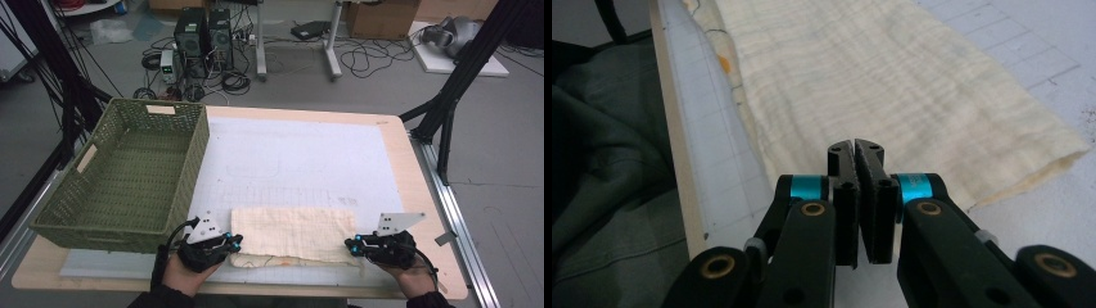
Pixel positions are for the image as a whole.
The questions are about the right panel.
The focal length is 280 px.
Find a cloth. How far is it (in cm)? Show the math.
Position in the image: (886, 77)
Endpoints: (742, 79), (1062, 121)
Apparent size = √((1062 - 742)² + (121 - 79)²) = 323 px
Physical size ≈ 19.4 cm
Depth = focal length × physical size / apparent size = 280 × 19.4 / 323 = 16.8 cm
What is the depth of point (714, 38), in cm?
22.5
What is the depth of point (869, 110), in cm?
16.8
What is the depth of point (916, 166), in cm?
14.6
